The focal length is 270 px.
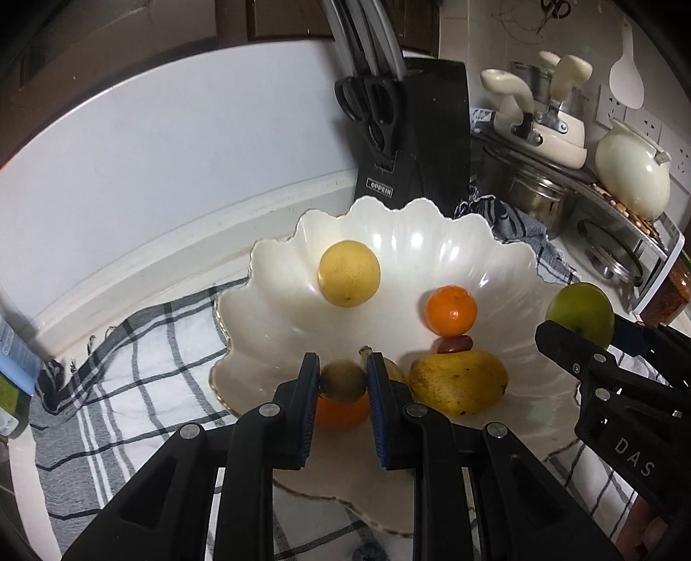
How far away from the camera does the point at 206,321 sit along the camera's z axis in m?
0.242

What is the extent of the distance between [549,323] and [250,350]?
0.620 ft

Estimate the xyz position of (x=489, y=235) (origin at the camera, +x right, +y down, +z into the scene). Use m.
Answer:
(0.154, -0.060, 0.243)

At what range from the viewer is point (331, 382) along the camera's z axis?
0.367ft

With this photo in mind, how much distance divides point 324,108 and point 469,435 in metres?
0.342

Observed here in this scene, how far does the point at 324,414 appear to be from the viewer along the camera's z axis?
0.148m

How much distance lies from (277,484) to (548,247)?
1.414ft

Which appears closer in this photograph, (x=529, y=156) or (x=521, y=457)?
(x=521, y=457)

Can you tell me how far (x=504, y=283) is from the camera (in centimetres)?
23.2

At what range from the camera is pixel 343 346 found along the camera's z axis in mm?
222

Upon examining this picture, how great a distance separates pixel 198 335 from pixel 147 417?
0.099 meters

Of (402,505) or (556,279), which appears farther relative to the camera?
(556,279)

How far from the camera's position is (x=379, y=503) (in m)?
0.101

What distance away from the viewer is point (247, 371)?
0.160 metres

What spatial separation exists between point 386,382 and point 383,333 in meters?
0.138

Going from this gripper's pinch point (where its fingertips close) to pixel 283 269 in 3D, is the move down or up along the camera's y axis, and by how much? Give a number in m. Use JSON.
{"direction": "up", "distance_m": 0.056}

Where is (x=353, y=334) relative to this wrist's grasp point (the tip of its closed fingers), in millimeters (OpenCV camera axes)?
(10, 1, 100)

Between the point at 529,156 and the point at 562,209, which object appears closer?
the point at 529,156

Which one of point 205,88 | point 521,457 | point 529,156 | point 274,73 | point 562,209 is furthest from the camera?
point 562,209

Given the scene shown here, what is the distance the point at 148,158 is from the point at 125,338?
0.191 m

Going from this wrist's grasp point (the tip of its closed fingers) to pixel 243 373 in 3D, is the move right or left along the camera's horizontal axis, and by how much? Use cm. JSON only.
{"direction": "left", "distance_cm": 6.3}

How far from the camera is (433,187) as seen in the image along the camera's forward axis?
277mm

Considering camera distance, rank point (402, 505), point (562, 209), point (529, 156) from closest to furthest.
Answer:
point (402, 505) → point (529, 156) → point (562, 209)

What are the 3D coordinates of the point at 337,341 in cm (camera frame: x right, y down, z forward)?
(-0.5, 4.2, 22.5)

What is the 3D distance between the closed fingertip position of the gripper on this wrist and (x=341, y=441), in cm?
6.6

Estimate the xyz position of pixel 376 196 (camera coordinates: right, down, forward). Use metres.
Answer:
(0.041, -0.114, 0.298)

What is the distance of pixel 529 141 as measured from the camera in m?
0.271
